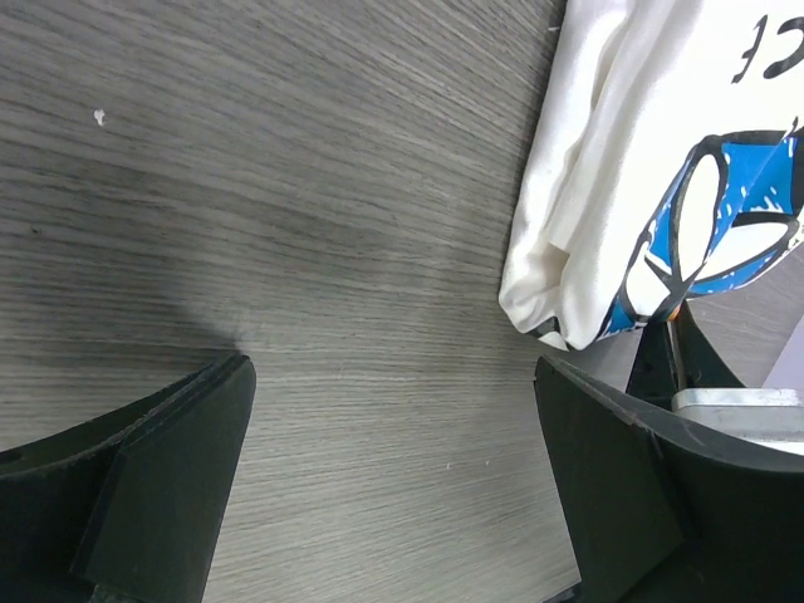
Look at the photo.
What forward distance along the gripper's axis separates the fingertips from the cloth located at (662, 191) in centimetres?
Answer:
7.4cm
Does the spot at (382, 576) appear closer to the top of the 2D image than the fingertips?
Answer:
no
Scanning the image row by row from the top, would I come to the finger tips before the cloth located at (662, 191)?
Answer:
no
